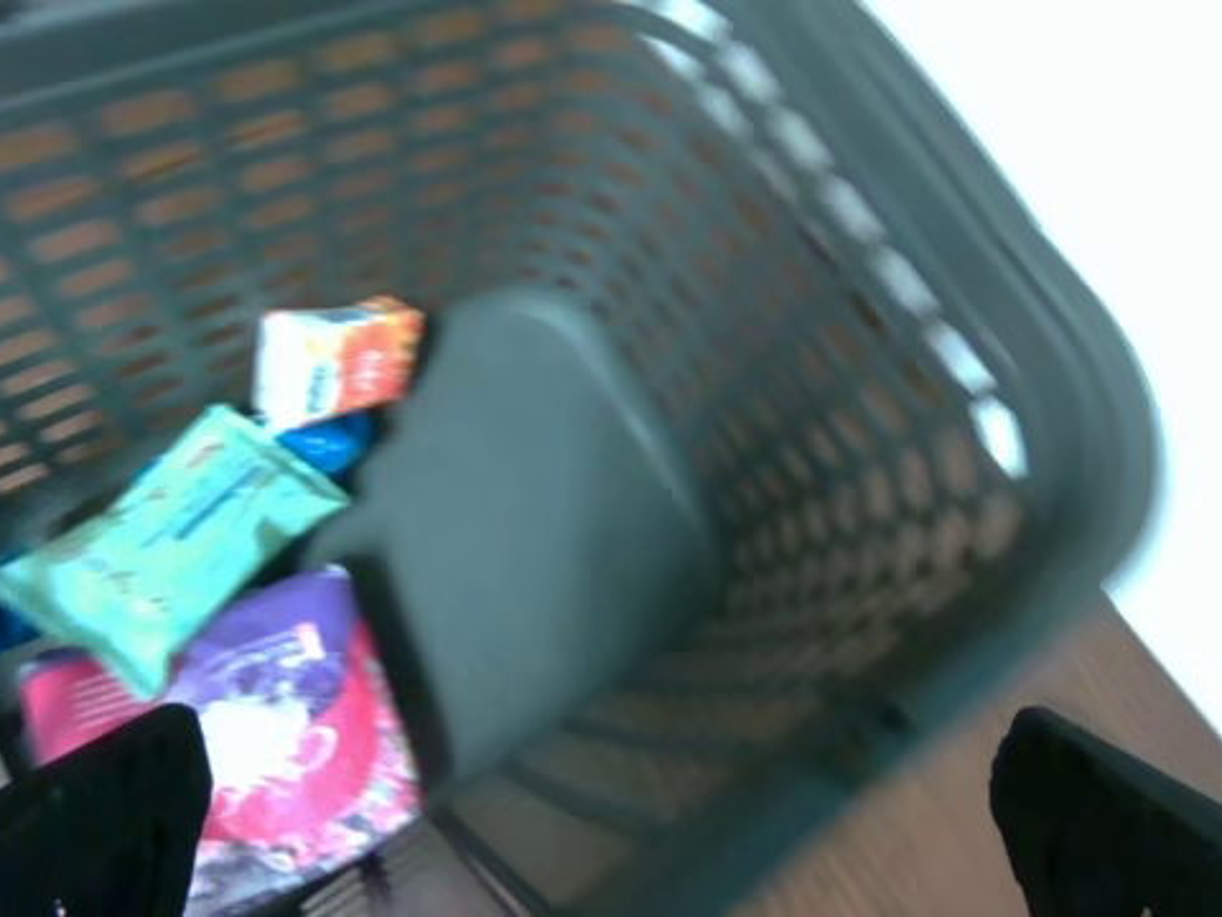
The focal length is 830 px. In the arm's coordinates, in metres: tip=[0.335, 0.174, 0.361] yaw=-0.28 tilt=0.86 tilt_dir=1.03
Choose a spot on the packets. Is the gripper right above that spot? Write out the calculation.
Packets: pixel (194, 520)
Spot straight below the gripper: (403, 770)
Offset right in the image ~ -0.098 m
Offset up in the image ~ 0.099 m
Image right, in the arm's axes = (cos(yaw), sin(yaw)) = (cos(-0.28), sin(-0.28)) = (0.961, -0.276)
Image up, in the arm's axes = (-sin(yaw), cos(yaw)) = (0.276, 0.961)
Move = offset right * image right + offset up * image up = -0.098 * (0.961, -0.276) + 0.099 * (0.276, 0.961) = (-0.067, 0.122) m
Target = tip + move = (0.335, 0.174) + (-0.067, 0.122) = (0.268, 0.296) m
Length of the move = sqrt((-0.067)**2 + 0.122**2) = 0.139 m
Lined up (within 0.02 m)? 0.139 >= 0.02, so no
